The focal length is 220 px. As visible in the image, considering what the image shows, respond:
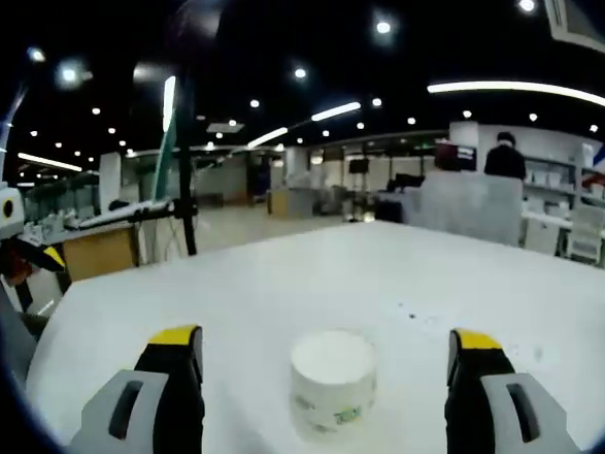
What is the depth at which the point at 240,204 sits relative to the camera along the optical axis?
5589mm

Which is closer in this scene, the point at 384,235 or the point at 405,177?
the point at 384,235

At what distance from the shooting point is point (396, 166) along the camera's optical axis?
4923 millimetres

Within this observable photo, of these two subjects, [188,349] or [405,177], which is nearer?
[188,349]

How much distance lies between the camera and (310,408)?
95 mm

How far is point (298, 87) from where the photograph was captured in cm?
343.1

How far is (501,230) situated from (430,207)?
33.1 cm

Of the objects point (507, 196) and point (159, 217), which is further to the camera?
point (507, 196)

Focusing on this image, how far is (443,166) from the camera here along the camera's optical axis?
7.099ft

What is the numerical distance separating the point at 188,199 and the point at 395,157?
529.7cm

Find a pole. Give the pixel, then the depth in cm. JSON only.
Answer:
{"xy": [183, 190], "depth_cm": 61.3}

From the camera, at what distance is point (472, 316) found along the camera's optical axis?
8.87 inches

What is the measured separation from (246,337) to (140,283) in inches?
12.22

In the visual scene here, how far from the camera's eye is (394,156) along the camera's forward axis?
4918 millimetres

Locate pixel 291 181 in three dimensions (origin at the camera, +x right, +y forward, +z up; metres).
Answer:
(-0.292, 5.407, 1.152)

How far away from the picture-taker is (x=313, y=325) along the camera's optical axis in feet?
0.86

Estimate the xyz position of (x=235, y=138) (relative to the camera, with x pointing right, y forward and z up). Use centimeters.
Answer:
(-184.8, 539.7, 238.3)

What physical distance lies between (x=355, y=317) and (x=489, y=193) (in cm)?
75.8
